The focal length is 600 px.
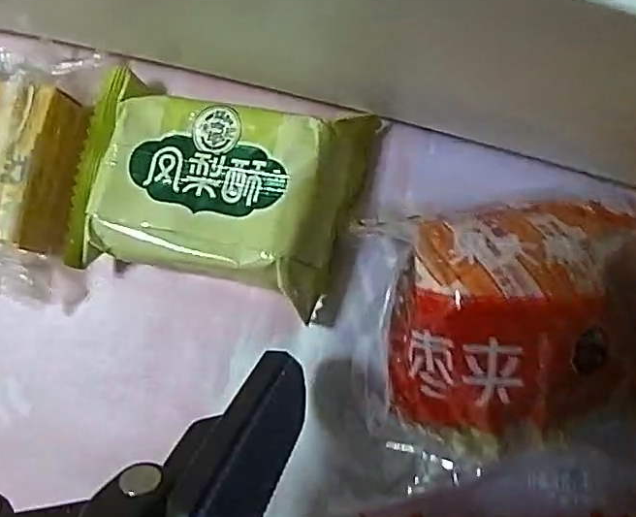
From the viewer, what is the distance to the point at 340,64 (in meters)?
0.10

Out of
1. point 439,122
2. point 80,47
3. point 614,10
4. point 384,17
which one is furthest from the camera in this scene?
point 80,47

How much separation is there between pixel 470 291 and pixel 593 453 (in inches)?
1.92

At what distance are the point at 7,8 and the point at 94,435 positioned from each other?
0.11 metres

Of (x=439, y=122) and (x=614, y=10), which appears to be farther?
(x=439, y=122)

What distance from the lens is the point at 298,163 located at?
12.3cm

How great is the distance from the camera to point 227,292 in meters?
0.14

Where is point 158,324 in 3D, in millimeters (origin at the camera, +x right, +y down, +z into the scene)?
(-40, 16, 143)

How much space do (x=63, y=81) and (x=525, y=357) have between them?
0.14 meters

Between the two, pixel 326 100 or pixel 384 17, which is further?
pixel 326 100

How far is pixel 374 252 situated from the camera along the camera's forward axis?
13.7cm

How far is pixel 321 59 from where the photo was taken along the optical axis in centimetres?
10.5

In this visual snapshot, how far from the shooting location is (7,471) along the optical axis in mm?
147

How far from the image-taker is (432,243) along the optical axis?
0.368 feet

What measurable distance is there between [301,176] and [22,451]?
0.360ft

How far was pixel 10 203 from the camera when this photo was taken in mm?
135

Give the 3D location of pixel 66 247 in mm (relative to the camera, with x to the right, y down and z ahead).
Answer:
(-62, -1, 137)

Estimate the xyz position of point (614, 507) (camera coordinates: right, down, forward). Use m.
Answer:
(0.061, 0.057, 0.112)

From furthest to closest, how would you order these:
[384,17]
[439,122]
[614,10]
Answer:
1. [439,122]
2. [384,17]
3. [614,10]

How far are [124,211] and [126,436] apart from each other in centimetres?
5.5

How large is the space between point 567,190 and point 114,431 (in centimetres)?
12.7

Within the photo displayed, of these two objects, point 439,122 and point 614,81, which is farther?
point 439,122

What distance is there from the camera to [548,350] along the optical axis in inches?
3.93
